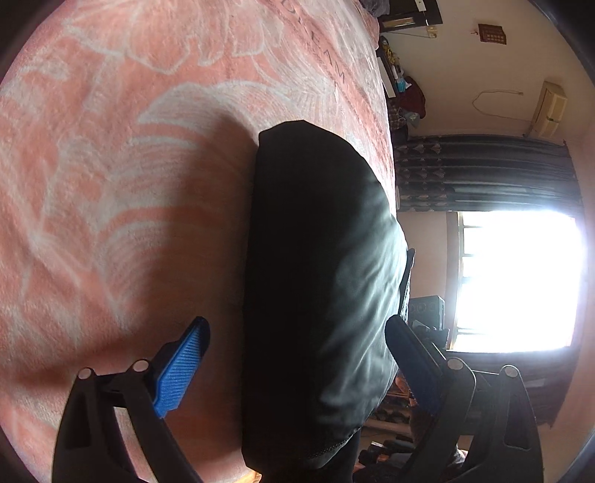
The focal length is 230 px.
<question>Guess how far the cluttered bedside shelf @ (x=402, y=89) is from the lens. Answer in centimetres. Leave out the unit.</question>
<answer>137.5</answer>
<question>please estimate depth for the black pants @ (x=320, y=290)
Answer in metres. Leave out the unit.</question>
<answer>0.134</answer>
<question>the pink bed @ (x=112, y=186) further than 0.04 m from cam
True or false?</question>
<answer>true</answer>
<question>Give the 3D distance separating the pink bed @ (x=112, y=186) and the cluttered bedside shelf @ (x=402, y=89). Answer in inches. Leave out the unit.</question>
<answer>81.9</answer>
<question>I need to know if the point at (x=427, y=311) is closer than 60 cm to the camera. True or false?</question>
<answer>true</answer>
